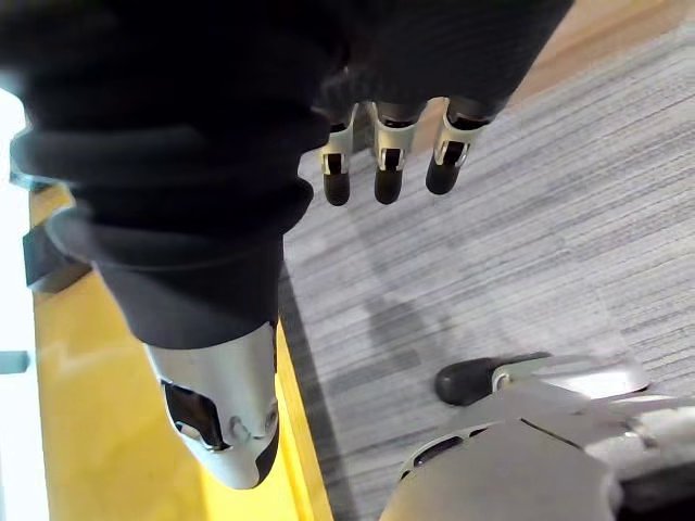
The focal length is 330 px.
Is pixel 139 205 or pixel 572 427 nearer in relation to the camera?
pixel 139 205

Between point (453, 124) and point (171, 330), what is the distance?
0.386 feet

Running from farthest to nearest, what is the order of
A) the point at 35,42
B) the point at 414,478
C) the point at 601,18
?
the point at 601,18, the point at 414,478, the point at 35,42

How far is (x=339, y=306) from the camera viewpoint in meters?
0.64

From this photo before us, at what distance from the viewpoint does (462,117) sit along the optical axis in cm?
11.4

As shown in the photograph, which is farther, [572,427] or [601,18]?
[601,18]

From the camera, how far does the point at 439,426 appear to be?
544mm

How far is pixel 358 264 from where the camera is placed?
64.0 centimetres

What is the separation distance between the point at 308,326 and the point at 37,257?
46.3 centimetres

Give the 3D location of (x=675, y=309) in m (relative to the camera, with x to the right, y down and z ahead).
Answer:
(0.497, 0.052, 0.484)

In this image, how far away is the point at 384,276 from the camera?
620mm

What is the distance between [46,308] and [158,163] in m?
0.68

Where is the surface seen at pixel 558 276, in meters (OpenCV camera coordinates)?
(0.354, 0.003, 0.537)

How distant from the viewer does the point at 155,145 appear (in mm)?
45

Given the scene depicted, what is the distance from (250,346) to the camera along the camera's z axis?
0.08m

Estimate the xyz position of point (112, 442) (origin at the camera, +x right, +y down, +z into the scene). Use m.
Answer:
(-0.315, 0.232, 0.454)

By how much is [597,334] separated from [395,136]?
0.54 meters

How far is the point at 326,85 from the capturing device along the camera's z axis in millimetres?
57

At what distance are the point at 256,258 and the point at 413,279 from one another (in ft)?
1.84

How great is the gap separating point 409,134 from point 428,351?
48.9 cm

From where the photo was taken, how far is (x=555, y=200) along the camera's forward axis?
56.0 cm

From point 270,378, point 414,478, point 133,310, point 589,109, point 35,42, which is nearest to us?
point 35,42
